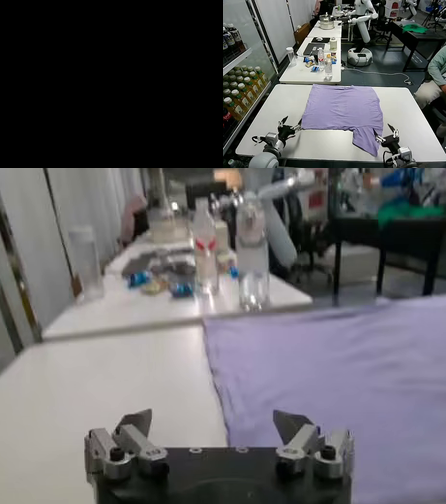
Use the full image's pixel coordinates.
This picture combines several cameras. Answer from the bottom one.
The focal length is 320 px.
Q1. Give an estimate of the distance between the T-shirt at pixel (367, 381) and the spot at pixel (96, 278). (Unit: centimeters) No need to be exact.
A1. 73 centimeters.

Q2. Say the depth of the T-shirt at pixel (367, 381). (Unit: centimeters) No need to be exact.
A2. 41 centimeters.

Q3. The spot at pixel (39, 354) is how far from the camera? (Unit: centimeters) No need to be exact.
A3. 54 centimeters.

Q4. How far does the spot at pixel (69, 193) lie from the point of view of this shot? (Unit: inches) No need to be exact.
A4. 120 inches.

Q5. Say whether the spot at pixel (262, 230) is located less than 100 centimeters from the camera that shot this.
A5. Yes.

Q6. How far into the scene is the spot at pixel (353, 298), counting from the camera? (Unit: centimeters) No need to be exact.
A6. 322 centimeters.

